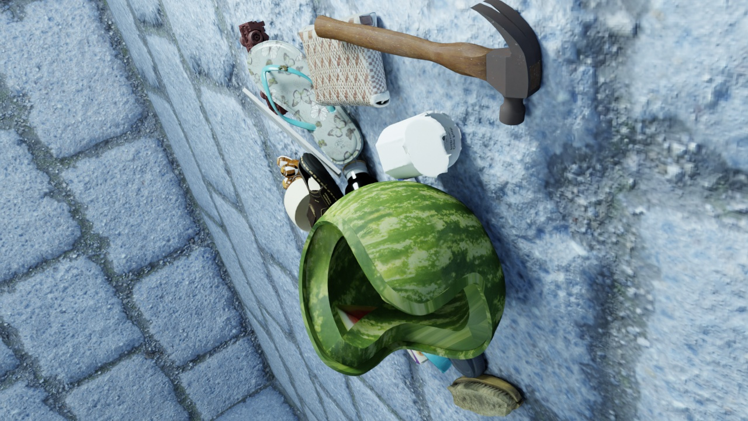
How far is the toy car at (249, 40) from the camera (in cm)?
98.8
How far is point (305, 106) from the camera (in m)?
0.861
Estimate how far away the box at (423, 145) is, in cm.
65.5
